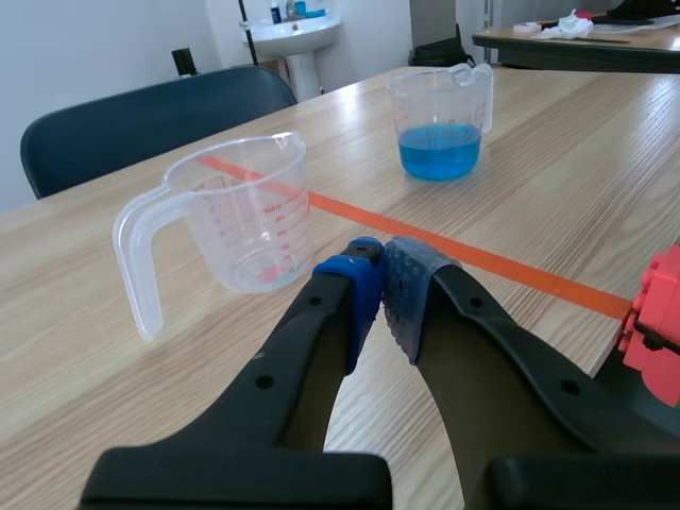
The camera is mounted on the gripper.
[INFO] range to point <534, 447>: 7 cm
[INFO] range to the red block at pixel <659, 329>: 20 cm
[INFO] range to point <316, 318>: 9 cm
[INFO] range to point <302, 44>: 223 cm
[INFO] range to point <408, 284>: 11 cm
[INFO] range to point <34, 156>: 57 cm
